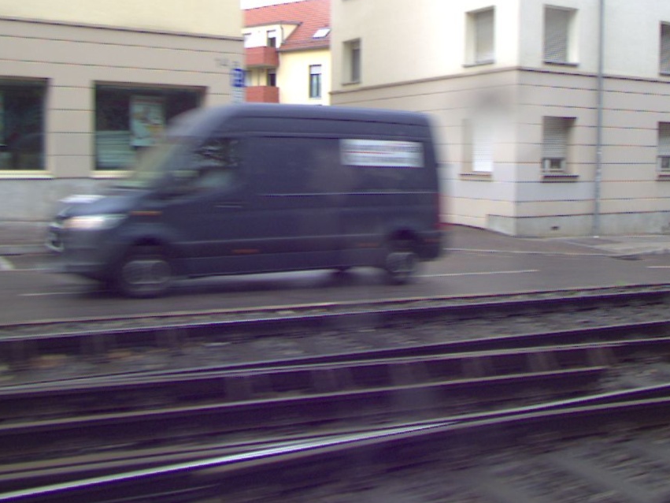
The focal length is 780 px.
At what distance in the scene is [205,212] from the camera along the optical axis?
10277mm

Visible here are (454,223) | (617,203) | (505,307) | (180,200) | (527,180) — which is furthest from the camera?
(617,203)

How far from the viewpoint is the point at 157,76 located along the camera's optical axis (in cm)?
1860

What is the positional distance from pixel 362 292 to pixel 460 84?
47.0 ft

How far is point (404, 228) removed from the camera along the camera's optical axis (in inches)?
467

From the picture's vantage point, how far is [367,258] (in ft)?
37.8

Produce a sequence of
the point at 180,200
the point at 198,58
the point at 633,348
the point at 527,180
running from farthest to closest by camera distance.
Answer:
1. the point at 527,180
2. the point at 198,58
3. the point at 180,200
4. the point at 633,348

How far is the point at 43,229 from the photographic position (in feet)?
45.3

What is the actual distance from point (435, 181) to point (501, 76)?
9.73 meters

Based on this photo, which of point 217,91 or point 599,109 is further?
point 599,109

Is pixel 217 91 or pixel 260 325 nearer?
pixel 260 325

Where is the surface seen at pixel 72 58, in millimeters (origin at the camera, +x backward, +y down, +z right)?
(-17524, -4233, -6011)

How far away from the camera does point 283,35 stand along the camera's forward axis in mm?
56438

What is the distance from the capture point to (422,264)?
11.8 m

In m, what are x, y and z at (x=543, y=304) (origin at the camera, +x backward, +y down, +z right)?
(-9.36, 0.61, 2.51)

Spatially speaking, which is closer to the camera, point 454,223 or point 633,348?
point 633,348

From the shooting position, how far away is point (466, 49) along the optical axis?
2228cm

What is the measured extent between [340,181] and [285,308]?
393 cm

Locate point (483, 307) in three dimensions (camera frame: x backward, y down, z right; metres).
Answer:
(-8.84, 0.60, 1.69)

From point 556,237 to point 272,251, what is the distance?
36.3 feet

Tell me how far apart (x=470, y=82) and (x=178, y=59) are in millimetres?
8263

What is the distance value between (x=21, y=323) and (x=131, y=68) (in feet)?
40.1

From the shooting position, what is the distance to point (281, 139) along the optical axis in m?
10.9
